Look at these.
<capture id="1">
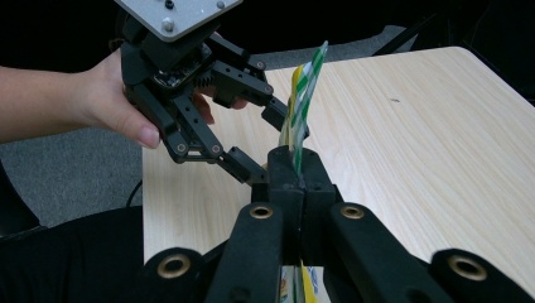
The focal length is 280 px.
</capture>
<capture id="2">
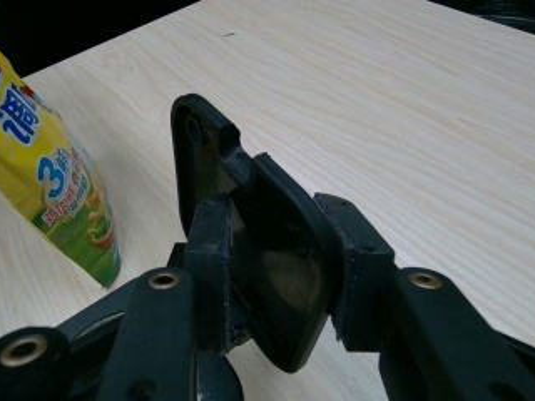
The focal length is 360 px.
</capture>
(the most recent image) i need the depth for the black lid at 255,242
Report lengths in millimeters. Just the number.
96
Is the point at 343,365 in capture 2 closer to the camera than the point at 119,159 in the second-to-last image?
Yes
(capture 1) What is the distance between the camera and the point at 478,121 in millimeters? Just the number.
411
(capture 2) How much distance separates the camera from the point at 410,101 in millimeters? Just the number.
343
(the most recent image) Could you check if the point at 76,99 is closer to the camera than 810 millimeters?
Yes
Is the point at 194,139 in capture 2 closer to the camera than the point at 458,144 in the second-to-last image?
Yes
